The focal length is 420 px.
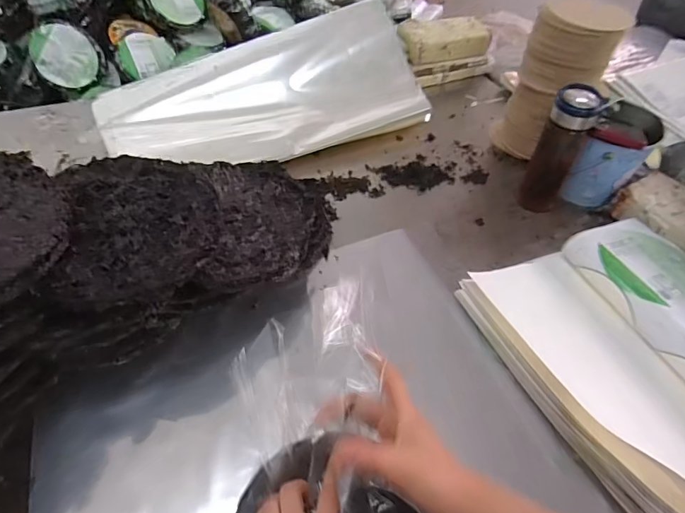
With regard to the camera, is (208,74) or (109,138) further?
(208,74)

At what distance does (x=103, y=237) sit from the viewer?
0.462 metres

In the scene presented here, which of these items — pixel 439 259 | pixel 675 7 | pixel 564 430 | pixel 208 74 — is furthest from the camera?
pixel 675 7

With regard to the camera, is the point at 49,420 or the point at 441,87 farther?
the point at 441,87

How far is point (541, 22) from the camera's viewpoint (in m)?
0.709

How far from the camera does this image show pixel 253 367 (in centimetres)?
40.4

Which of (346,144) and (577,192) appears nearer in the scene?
(577,192)

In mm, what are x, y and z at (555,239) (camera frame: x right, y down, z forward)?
(353, -27, 673)

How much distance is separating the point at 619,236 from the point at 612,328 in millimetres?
167

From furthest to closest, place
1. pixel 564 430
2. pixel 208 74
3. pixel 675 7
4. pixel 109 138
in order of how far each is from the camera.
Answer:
pixel 675 7
pixel 208 74
pixel 109 138
pixel 564 430

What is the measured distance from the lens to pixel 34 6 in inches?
48.79

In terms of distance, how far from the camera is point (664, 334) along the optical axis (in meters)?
0.524

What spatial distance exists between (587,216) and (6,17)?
5.232 ft

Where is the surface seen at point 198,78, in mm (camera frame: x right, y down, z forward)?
(-276, -344, 851)

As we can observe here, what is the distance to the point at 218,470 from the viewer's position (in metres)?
0.461

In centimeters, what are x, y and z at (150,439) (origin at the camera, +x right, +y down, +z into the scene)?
(-22.3, 21.5, 49.7)

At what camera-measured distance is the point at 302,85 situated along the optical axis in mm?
866

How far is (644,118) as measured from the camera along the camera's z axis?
2.222 feet

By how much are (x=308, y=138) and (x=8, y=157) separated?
1.494 feet

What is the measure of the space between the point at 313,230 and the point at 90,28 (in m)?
1.143

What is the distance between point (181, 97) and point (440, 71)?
22.61 inches

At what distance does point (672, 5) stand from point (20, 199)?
1.673 m

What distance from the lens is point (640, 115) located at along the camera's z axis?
2.251 ft
